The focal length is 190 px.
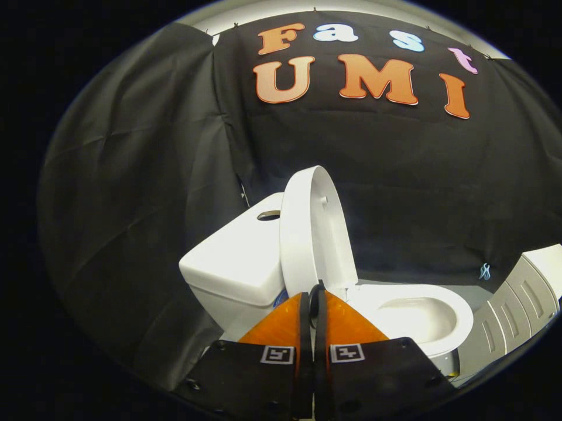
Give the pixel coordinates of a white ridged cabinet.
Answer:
[518,304]

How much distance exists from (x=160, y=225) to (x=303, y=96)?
1.02m

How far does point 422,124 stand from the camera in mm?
646

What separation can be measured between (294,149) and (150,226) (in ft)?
2.83

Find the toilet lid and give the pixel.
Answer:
(308,234)

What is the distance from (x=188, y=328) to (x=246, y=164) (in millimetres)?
1228

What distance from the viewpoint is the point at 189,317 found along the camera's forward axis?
2.888 feet

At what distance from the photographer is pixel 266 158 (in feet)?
3.58

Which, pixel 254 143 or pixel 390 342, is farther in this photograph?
pixel 254 143

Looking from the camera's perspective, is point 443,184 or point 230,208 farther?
point 230,208

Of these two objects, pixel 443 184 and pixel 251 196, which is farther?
pixel 251 196

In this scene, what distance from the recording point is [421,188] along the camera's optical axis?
78.7cm

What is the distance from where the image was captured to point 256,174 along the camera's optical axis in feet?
3.86

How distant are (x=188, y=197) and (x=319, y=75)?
98.6 centimetres

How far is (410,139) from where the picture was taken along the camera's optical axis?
0.71 meters

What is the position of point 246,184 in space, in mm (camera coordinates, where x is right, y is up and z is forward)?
(-220, 185, 1173)

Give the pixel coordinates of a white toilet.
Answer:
(419, 328)

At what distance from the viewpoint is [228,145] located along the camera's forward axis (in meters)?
1.06

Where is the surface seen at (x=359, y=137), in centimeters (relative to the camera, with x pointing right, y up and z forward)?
(36.6, 41.7, 82.0)

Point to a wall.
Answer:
(126, 193)

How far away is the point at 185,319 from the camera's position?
2.789ft
